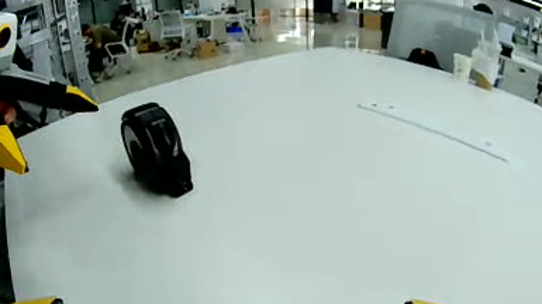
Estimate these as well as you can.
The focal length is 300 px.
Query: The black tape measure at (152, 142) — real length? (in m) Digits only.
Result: 0.104
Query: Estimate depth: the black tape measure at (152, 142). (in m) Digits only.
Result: 0.295
